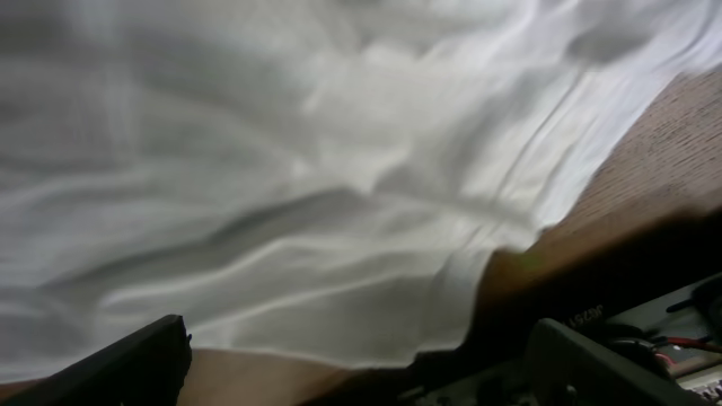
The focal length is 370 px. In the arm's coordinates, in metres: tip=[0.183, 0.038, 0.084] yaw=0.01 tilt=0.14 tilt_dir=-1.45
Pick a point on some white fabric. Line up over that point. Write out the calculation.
White fabric: at (282, 158)
Spot straight below the gripper: (355, 165)
Offset right in the image ≈ -0.035 m
Offset up in the image ≈ 0.003 m
Image right, in the arm's axes = (cos(yaw), sin(yaw)) = (cos(0.01), sin(0.01)) = (1.000, 0.010)
Image up, in the arm's axes = (-sin(yaw), cos(yaw)) = (-0.010, 1.000)
Move = offset right × image right + offset up × image up = -0.035 × (1.000, 0.010) + 0.003 × (-0.010, 1.000) = (-0.035, 0.003) m
Goal = tip + move = (0.183, 0.038) + (-0.035, 0.003) = (0.148, 0.041) m
Length of the move = √((-0.035)² + 0.003²) = 0.035 m
Lined up before the move (within 0.02 m)? 0.035 ≥ 0.02, so no
